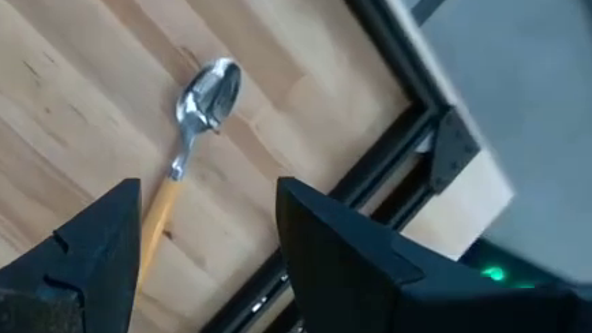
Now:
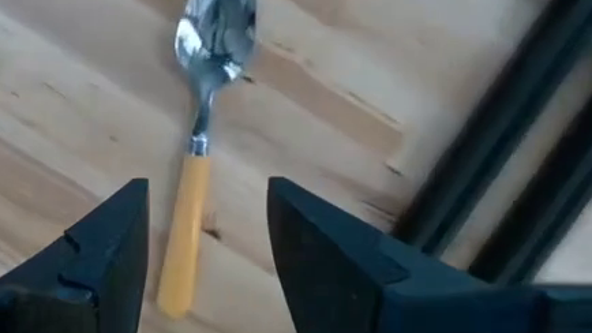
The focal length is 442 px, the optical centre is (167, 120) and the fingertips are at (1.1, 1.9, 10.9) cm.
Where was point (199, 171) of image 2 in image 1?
[171, 191]
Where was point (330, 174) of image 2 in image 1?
[254, 205]
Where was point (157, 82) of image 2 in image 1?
[156, 122]
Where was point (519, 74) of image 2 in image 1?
[374, 157]
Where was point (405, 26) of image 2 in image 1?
[319, 116]
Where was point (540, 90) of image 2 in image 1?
[383, 172]
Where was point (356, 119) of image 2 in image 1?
[277, 170]
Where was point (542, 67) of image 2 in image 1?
[387, 158]
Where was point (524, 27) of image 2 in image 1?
[382, 130]
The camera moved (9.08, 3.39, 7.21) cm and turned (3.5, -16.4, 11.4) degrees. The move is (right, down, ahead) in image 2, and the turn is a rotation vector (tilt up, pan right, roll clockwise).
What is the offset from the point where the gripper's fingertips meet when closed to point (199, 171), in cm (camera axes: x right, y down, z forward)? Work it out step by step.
In image 1: (171, 191)
Lens distortion: small
Without the rotation = (171, 191) rotated by (-3.5, 16.4, -11.4) degrees = (320, 208)
Disparity in x = 320 - 199 = 121 px
Pixels from centre = 320 - 167 = 153 px
Depth = (focal length * move right - pixels from centre * move ahead) / disparity = (442 * 9.08 - 153 * 7.21) / 121 = (4013.36 - 1103.13) / 121 = 2910.23 / 121 = 24.1 cm
Right of the camera = (x - centre x) * depth / focal length = (199 - 167) * 24.1 / 442 = 1.7 cm
Down from the camera = (y - centre y) * depth / focal length = (171 - 120) * 24.1 / 442 = 2.8 cm
Offset = (right, down, depth) - fingertips = (1.7, 2.8, 24.1) - (1.1, 1.9, 10.9) = (0.6, 0.9, 13.2) cm
If I closed now, would that point be between the fingertips? no
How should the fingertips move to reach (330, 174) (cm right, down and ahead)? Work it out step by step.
In image 1: (254, 205)
Lens distortion: small
Without the rotation = (254, 205) rotated by (-3.5, 16.4, -11.4) degrees = (420, 210)
Disparity in x = 420 - 330 = 90 px
Pixels from centre = 420 - 167 = 253 px
Depth = (focal length * move right - pixels from centre * move ahead) / disparity = (442 * 9.08 - 253 * 7.21) / 90 = (4013.36 - 1824.13) / 90 = 2189.23 / 90 = 24.3 cm
Right of the camera = (x - centre x) * depth / focal length = (330 - 167) * 24.3 / 442 = 9.0 cm
Down from the camera = (y - centre y) * depth / focal length = (174 - 120) * 24.3 / 442 = 3.0 cm
Offset = (right, down, depth) - fingertips = (9.0, 3.0, 24.3) - (1.1, 1.9, 10.9) = (7.9, 1.1, 13.4) cm
If I closed now, would that point be between the fingertips? no
